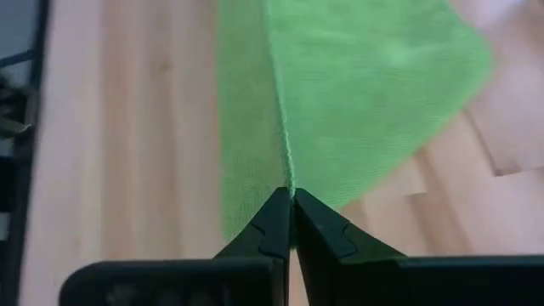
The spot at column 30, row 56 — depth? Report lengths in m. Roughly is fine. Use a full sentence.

The camera sees the spot at column 30, row 56 at a depth of 0.29 m.

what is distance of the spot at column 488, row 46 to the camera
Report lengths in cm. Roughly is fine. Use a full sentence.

Measured from the camera, the spot at column 488, row 46 is 22 cm away.

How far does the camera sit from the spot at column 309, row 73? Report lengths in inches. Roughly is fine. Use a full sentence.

The z-distance from the camera to the spot at column 309, row 73 is 9 in.

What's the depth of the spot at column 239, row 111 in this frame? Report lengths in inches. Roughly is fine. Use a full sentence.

Seen from the camera, the spot at column 239, row 111 lies at a depth of 9 in.

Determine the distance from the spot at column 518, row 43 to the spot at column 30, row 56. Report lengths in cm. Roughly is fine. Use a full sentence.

In the real scene, the spot at column 518, row 43 and the spot at column 30, row 56 are separated by 46 cm, point to point.

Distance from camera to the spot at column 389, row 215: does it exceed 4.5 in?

Yes

